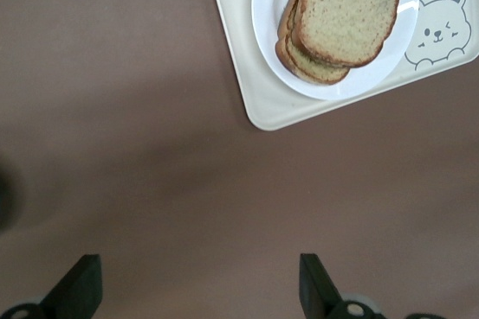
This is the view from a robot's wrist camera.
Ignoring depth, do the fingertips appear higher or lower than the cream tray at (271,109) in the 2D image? lower
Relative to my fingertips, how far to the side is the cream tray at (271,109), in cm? 7.5 centimetres to the right
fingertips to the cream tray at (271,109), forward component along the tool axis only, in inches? 11.4 inches
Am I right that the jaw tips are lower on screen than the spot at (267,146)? yes
